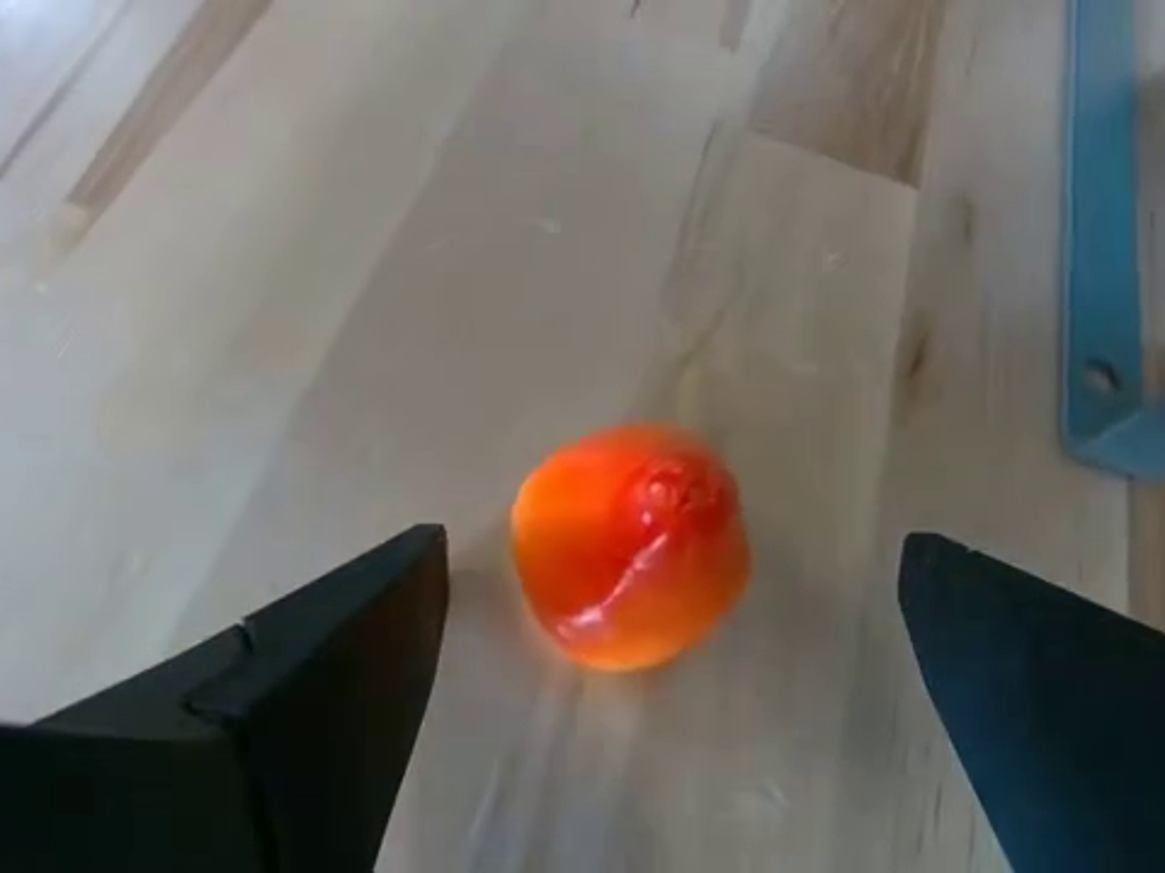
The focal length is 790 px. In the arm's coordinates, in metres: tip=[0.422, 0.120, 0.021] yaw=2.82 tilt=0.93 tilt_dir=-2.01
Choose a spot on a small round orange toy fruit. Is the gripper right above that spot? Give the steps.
Small round orange toy fruit: pixel (629, 529)
Going straight down, the gripper lands at: (677, 580)
Error right in the image ≈ -0.009 m
Error up in the image ≈ 0.000 m
Image right, in the arm's axes = (cos(yaw), sin(yaw)) = (cos(2.82), sin(2.82)) = (-0.949, 0.316)
Image up, in the arm's axes = (-sin(yaw), cos(yaw)) = (-0.316, -0.949)
Move = error right * image right + error up * image up = -0.009 * (-0.949, 0.316) + 0.000 * (-0.316, -0.949) = (0.009, -0.003) m
Target = tip + move = (0.422, 0.120) + (0.009, -0.003) = (0.431, 0.117) m
Length of the move = sqrt(0.009^2 + (-0.003)^2) = 0.009 m
Lined up (within 0.02 m)? 0.009 < 0.02, so yes
